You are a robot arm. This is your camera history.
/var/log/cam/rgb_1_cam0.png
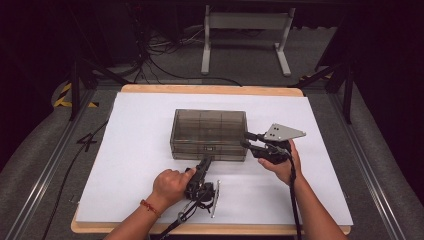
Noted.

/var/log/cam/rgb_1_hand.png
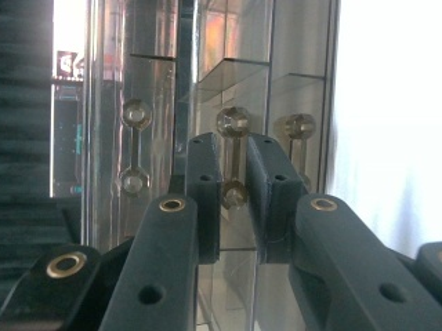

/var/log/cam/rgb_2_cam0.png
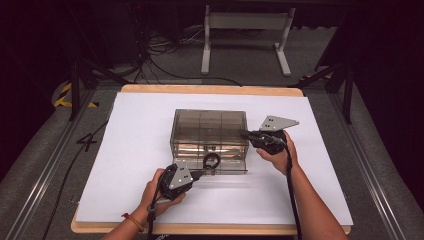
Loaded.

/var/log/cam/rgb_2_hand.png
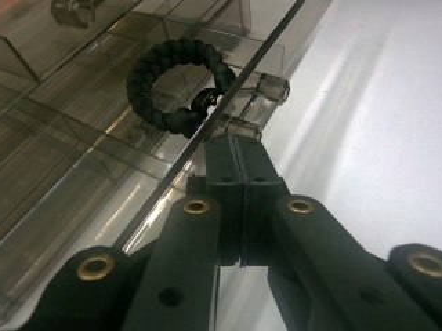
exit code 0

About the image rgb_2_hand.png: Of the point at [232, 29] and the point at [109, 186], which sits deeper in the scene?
the point at [232, 29]

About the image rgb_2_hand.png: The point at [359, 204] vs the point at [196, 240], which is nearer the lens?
the point at [196, 240]

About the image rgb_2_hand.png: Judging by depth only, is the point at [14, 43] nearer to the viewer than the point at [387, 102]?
yes

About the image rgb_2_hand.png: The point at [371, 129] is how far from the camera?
around 0.160 m

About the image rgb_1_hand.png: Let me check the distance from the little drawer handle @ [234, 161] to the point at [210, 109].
around 0.022 m

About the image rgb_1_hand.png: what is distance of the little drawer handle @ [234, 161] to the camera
around 0.107 m

